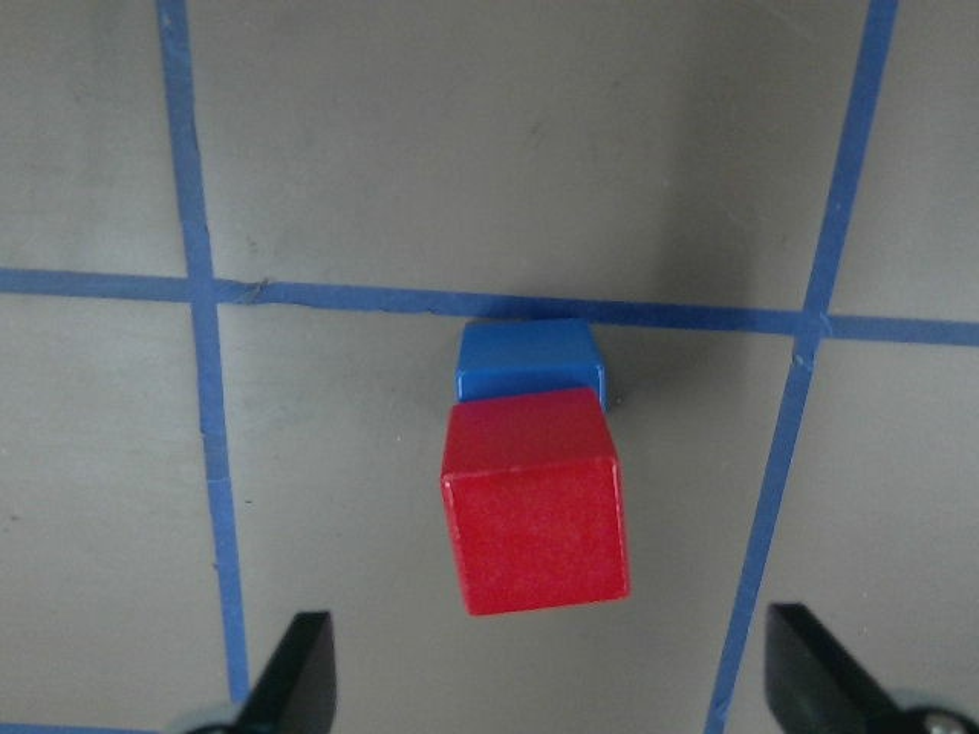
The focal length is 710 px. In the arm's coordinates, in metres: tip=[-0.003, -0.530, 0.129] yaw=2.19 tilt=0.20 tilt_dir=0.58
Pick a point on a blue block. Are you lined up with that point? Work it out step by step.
Blue block: at (522, 358)
Going straight down, the gripper lands at: (535, 528)
Offset right in the image: about -0.002 m
Offset up in the image: about 0.033 m
Image right, in the arm's axes = (cos(yaw), sin(yaw)) = (cos(2.19), sin(2.19)) = (-0.580, 0.814)
Image up, in the arm's axes = (-sin(yaw), cos(yaw)) = (-0.814, -0.580)
Move = offset right * image right + offset up * image up = -0.002 * (-0.580, 0.814) + 0.033 * (-0.814, -0.580) = (-0.026, -0.021) m
Goal = tip + move = (-0.003, -0.530) + (-0.026, -0.021) = (-0.029, -0.551) m
Length of the move = sqrt((-0.026)^2 + (-0.021)^2) = 0.033 m
Lined up (within 0.02 m)? 0.033 >= 0.02, so no
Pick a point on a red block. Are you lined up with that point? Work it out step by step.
Red block: at (531, 485)
Going straight down, the gripper lands at: (535, 528)
Offset right in the image: about -0.001 m
Offset up in the image: about 0.013 m
Image right, in the arm's axes = (cos(yaw), sin(yaw)) = (cos(2.19), sin(2.19)) = (-0.580, 0.814)
Image up, in the arm's axes = (-sin(yaw), cos(yaw)) = (-0.814, -0.580)
Move = offset right * image right + offset up * image up = -0.001 * (-0.580, 0.814) + 0.013 * (-0.814, -0.580) = (-0.010, -0.008) m
Goal = tip + move = (-0.003, -0.530) + (-0.010, -0.008) = (-0.013, -0.538) m
Length of the move = sqrt((-0.010)^2 + (-0.008)^2) = 0.013 m
Lined up (within 0.02 m)? 0.013 < 0.02, so yes
